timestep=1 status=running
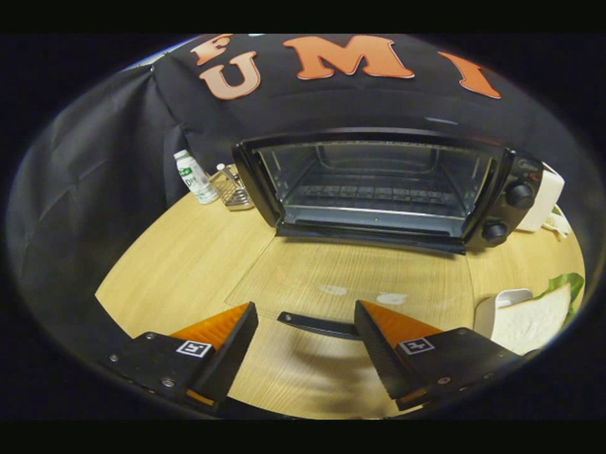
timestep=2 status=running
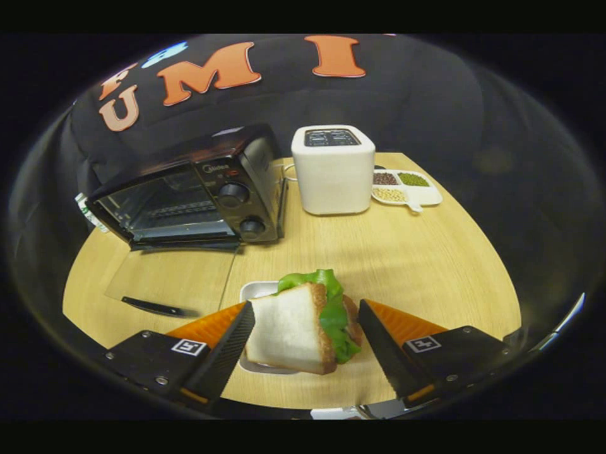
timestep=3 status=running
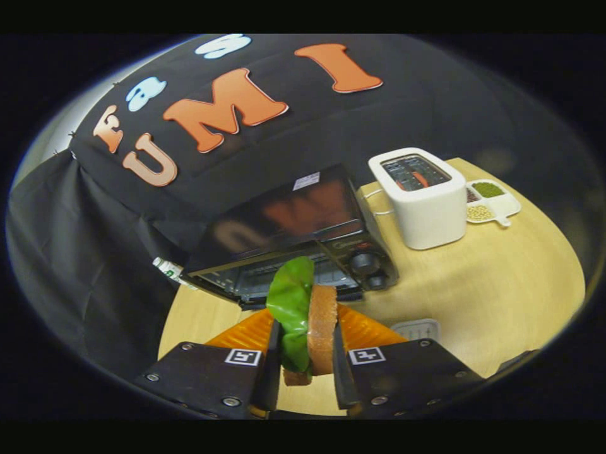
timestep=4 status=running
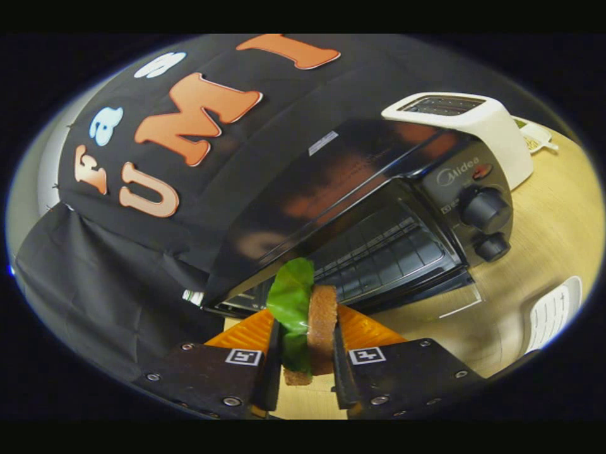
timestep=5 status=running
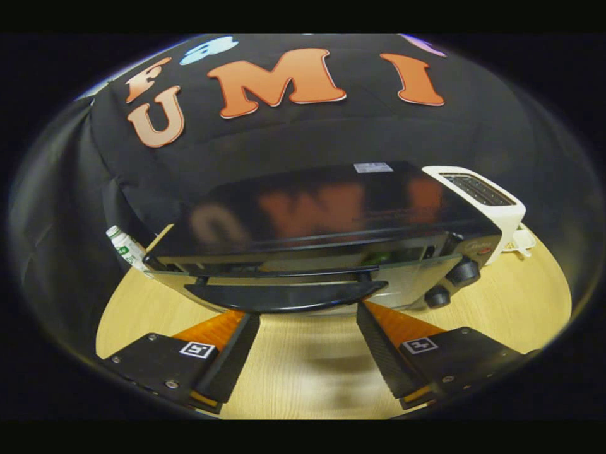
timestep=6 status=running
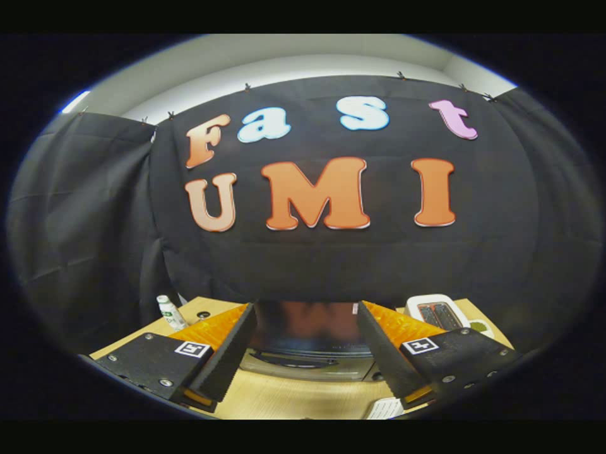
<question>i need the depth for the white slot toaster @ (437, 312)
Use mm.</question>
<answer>402</answer>
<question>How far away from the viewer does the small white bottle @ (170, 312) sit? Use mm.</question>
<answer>502</answer>
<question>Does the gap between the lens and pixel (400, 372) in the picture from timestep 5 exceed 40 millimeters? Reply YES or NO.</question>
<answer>YES</answer>
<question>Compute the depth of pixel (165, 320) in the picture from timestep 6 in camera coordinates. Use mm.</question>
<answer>667</answer>
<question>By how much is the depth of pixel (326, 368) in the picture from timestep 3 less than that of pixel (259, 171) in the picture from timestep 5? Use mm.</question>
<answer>572</answer>
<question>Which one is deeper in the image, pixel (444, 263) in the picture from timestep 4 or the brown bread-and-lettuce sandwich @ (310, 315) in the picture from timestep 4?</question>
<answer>pixel (444, 263) in the picture from timestep 4</answer>
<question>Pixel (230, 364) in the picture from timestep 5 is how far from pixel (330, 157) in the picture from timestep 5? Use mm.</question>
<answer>633</answer>
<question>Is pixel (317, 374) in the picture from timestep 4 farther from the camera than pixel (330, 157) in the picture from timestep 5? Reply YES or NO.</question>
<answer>NO</answer>
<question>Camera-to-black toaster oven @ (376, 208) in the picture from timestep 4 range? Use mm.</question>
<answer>115</answer>
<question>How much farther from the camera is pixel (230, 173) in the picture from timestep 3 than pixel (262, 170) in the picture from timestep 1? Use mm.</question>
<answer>436</answer>
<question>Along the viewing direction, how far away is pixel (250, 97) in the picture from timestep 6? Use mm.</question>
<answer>759</answer>
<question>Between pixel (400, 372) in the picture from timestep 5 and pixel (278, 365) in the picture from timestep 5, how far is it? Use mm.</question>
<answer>250</answer>
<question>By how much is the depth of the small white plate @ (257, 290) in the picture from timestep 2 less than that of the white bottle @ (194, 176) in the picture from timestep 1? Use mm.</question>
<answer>257</answer>
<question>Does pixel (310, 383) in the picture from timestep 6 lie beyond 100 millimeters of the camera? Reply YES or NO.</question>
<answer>YES</answer>
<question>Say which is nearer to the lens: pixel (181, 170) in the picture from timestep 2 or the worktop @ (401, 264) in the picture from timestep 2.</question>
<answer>pixel (181, 170) in the picture from timestep 2</answer>
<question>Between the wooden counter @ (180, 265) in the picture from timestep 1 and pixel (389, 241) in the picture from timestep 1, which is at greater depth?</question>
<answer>wooden counter @ (180, 265) in the picture from timestep 1</answer>
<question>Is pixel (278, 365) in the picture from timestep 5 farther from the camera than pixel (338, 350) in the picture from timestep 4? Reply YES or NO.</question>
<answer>YES</answer>
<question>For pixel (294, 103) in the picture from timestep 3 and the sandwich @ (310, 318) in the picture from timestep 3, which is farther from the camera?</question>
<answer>pixel (294, 103) in the picture from timestep 3</answer>
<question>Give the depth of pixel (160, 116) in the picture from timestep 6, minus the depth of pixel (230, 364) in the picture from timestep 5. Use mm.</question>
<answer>857</answer>
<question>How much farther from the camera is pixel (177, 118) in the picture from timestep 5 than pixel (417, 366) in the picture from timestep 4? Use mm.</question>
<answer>469</answer>
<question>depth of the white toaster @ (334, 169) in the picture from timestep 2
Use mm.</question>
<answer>274</answer>
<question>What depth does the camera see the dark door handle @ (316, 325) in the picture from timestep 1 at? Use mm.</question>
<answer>222</answer>
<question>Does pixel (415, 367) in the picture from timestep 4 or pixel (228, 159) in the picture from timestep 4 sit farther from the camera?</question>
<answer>pixel (228, 159) in the picture from timestep 4</answer>
